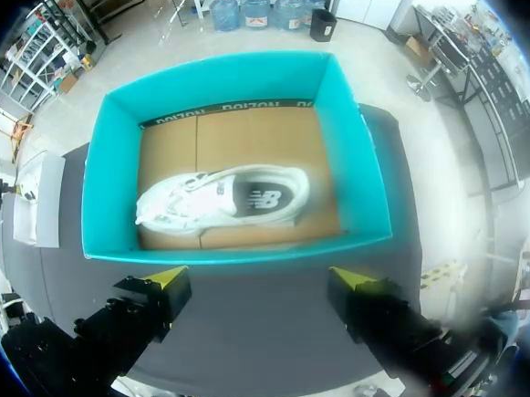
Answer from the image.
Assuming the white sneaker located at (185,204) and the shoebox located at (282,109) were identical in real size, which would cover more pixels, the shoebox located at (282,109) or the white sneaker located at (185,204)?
The white sneaker.
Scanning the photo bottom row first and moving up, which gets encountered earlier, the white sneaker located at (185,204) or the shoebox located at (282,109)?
The white sneaker.
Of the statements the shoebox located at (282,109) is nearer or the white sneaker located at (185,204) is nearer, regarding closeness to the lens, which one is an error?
The shoebox is nearer.
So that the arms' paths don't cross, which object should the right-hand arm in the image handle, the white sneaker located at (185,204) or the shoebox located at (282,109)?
The shoebox.
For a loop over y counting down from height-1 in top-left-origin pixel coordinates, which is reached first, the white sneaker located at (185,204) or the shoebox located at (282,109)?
The white sneaker.
